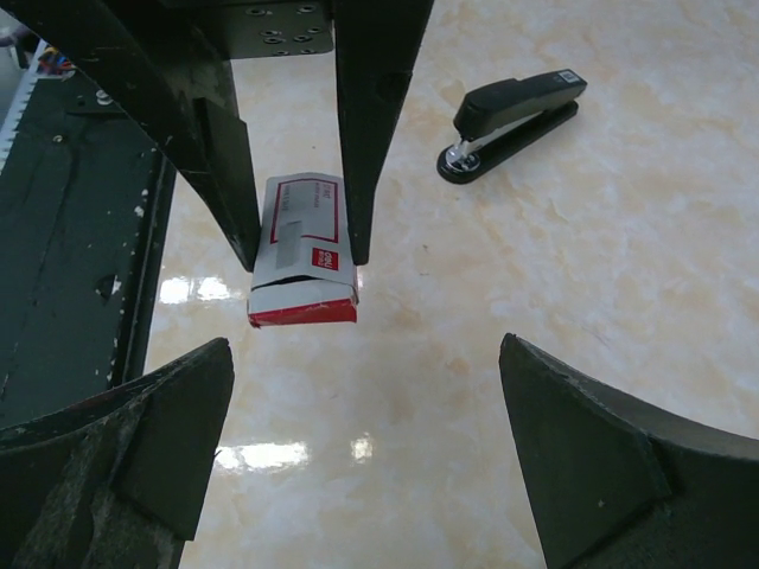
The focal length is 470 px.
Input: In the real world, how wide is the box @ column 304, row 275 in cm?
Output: 3.4 centimetres
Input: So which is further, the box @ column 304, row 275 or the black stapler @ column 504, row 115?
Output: The black stapler
